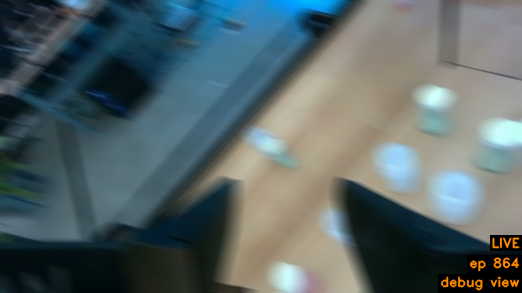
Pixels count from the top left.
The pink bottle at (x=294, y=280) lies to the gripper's right.
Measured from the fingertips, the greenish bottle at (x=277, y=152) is 30.6 cm away.
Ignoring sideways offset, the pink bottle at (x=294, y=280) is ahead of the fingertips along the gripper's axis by 9.9 cm.
